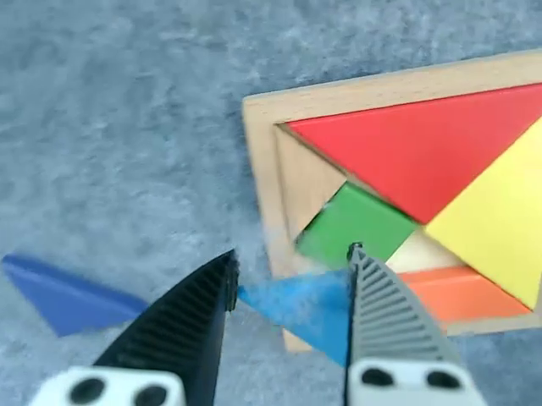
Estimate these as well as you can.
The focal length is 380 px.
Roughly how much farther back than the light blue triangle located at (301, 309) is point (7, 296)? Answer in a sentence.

The extra depth of point (7, 296) over the light blue triangle located at (301, 309) is 6.2 cm.

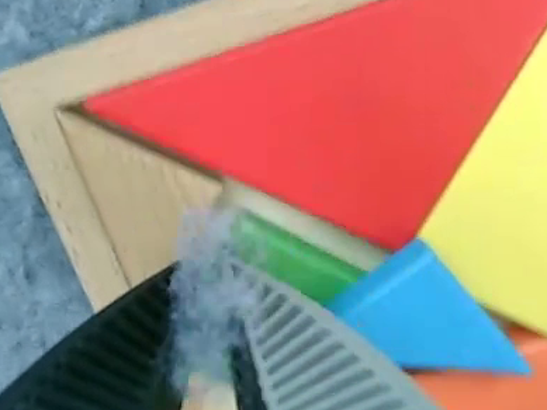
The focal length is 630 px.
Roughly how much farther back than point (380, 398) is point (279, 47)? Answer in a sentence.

The extra depth of point (279, 47) over point (380, 398) is 2.3 cm.

